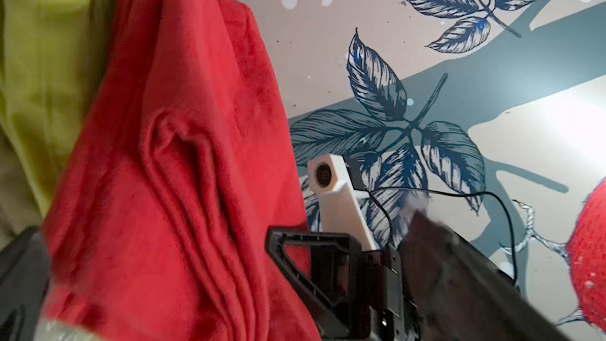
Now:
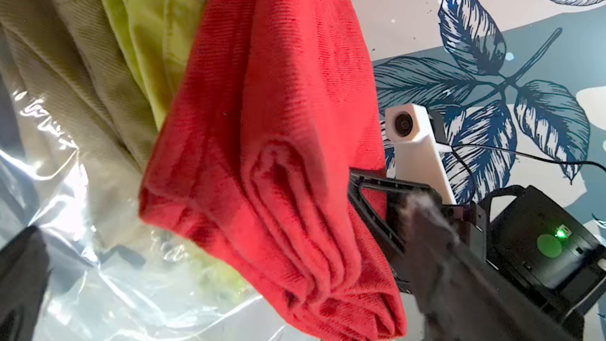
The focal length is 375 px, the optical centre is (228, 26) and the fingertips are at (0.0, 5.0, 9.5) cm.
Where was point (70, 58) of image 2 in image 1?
out of view
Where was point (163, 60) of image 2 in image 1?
[45, 145]
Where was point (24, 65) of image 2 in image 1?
out of view
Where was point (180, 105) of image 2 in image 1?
[70, 182]
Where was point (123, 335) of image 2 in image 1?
out of view
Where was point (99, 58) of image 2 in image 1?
out of view
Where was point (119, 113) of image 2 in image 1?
[9, 202]
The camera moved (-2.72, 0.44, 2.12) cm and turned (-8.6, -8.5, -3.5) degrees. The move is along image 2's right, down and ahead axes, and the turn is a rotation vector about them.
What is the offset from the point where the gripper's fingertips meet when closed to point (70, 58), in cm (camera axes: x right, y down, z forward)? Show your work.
In image 1: out of view, so can't triangulate
Estimated depth ≈ 15.4 cm
Right of the camera = (x − centre x) × depth ÷ focal length = (70 − 228) × 15.4 ÷ 375 = -6.5 cm
Down from the camera = (y − centre y) × depth ÷ focal length = (58 − 26) × 15.4 ÷ 375 = 1.3 cm
Offset = (right, down, depth) − fingertips = (-6.5, 1.3, 15.4) − (0.0, 5.0, 9.5) = (-6.5, -3.7, 5.9) cm
Between the fingers? no
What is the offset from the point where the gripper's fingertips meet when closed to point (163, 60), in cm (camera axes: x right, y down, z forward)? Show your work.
In image 1: (45, 145)
Lens distortion: small
Corrected for the turn = (45, 145) rotated by (8.6, 8.5, 3.5) degrees = (110, 72)
Disparity in x = 110 − 163 = -53 px
Pixels from centre = 110 − 228 = -118 px
Depth = (focal length × move right − pixels from centre × move ahead) ÷ disparity = (375 × (-2.72) − (-118) × 2.12) ÷ (-53) = (-1020 − (-250.16)) ÷ (-53) = -769.84 ÷ (-53) = 14.5 cm
Right of the camera = (x − centre x) × depth ÷ focal length = (163 − 228) × 14.5 ÷ 375 = -2.5 cm
Down from the camera = (y − centre y) × depth ÷ focal length = (60 − 26) × 14.5 ÷ 375 = 1.3 cm
Offset = (right, down, depth) − fingertips = (-2.5, 1.3, 14.5) − (0.0, 5.0, 9.5) = (-2.5, -3.7, 5.0) cm
Between the fingers? no
